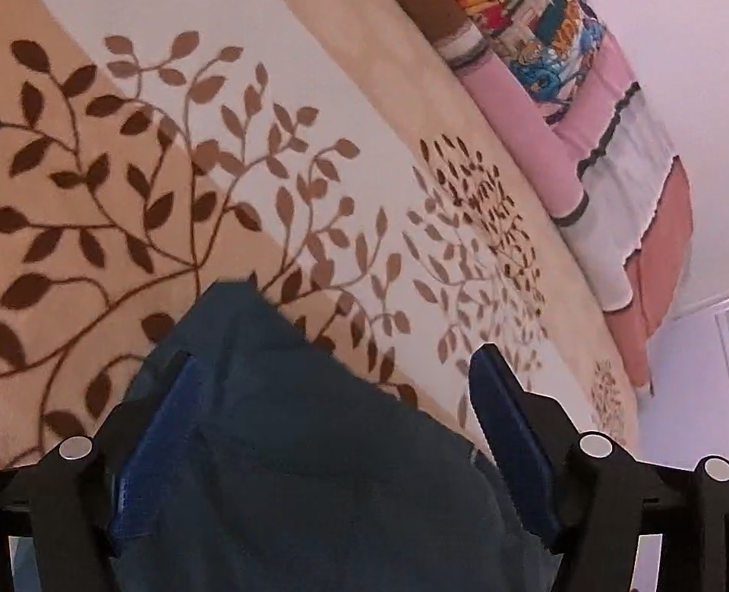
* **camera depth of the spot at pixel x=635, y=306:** 113.0 centimeters
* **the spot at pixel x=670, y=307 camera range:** 138.6 centimeters
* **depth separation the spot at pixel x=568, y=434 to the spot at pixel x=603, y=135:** 91.3 centimeters
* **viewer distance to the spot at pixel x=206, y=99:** 30.1 centimeters
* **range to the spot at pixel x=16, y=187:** 18.7 centimeters
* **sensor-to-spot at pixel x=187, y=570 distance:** 20.3 centimeters
